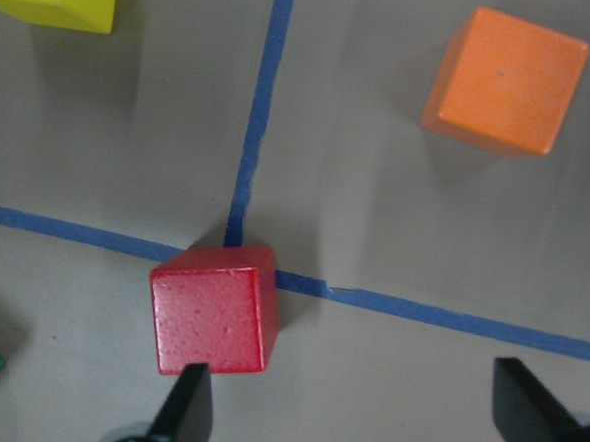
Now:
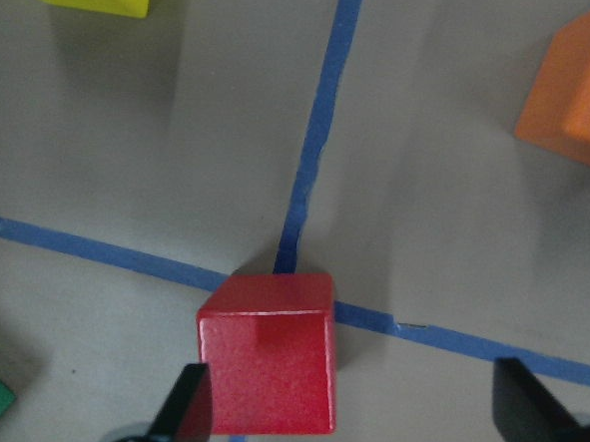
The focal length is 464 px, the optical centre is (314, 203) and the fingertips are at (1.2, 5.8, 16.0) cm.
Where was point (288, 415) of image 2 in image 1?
[225, 357]
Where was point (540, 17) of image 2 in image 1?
[438, 25]
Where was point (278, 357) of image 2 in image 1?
[217, 308]
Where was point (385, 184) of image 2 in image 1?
[315, 169]
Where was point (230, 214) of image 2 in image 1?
[185, 197]
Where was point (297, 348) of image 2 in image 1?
[232, 299]
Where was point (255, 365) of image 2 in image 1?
[198, 316]
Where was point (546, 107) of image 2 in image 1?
[435, 99]
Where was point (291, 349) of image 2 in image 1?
[228, 301]
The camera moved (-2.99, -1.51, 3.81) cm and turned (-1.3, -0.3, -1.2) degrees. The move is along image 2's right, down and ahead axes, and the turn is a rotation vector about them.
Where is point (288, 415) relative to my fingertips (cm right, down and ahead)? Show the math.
Match in image 1: (225, 357)
Lens distortion: small
With the camera's turn undone = (225, 357) rotated by (1.3, 0.3, 1.2) degrees = (225, 343)
Parallax in y = 343 - 415 = -72 px
Pixels from centre = 343 - 203 = 140 px
Depth = (focal length · move down - pixels from centre · move ahead) / parallax = (464 · (-1.51) - 140 · 3.81) / (-72) = (-700.64 - 533.4) / (-72) = -1234.04 / (-72) = 17.1 cm
Right of the camera = (x - centre x) · depth / focal length = (288 - 314) · 17.1 / 464 = -1.0 cm
Down from the camera = (y - centre y) · depth / focal length = (415 - 203) · 17.1 / 464 = 7.8 cm
From the fingertips = (right, down, depth) - fingertips = (-1.0, 7.8, 17.1) - (1.2, 5.8, 16.0) = (-2.2, 2.0, 1.1) cm
Would closing now pinch that exact spot? no
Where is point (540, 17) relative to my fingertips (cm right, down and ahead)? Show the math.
Match in image 1: (438, 25)
Lens distortion: small
With the camera's turn undone = (438, 25) rotated by (1.3, 0.3, 1.2) degrees = (446, 15)
Parallax in x = 446 - 540 = -94 px
Pixels from centre = 446 - 314 = 132 px
Depth = (focal length · move right - pixels from centre · move ahead) / parallax = (464 · (-2.99) - 132 · 3.81) / (-94) = (-1387.36 - 502.92) / (-94) = -1890.28 / (-94) = 20.1 cm
Right of the camera = (x - centre x) · depth / focal length = (540 - 314) · 20.1 / 464 = 9.8 cm
Down from the camera = (y - centre y) · depth / focal length = (17 - 203) · 20.1 / 464 = -8.1 cm
From the fingertips = (right, down, depth) - fingertips = (9.8, -8.1, 20.1) - (1.2, 5.8, 16.0) = (8.6, -13.9, 4.1) cm
Would closing now pinch that exact spot? no
